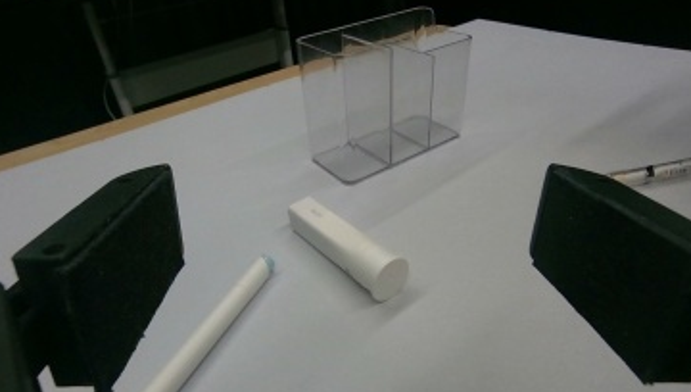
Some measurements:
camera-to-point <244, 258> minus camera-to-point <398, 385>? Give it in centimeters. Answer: 7.7 cm more distance.
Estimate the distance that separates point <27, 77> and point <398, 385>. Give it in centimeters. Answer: Approximately 179.1 cm.
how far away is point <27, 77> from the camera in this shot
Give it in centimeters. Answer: Point <27, 77> sits about 144.9 cm away.
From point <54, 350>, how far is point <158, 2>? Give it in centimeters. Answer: Roughly 194.3 cm.
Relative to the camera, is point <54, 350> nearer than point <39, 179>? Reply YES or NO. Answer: YES
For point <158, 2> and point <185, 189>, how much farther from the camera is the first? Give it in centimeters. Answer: Point <158, 2> is 133.2 cm farther back.
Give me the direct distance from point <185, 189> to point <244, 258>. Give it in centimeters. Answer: Roughly 11.3 cm in a straight line.
